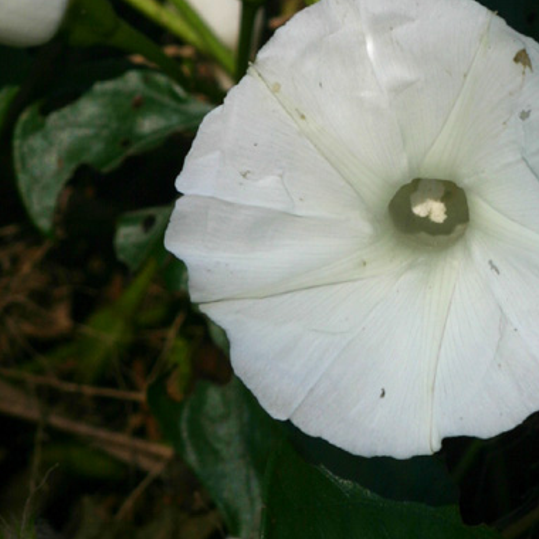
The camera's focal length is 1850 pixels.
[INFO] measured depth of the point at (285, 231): 12.3 inches
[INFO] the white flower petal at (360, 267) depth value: 12.5 inches
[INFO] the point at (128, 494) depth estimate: 17.2 inches
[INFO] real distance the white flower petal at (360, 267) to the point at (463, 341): 0.9 inches
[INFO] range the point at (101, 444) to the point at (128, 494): 0.5 inches
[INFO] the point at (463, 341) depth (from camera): 12.1 inches
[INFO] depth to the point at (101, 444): 17.2 inches
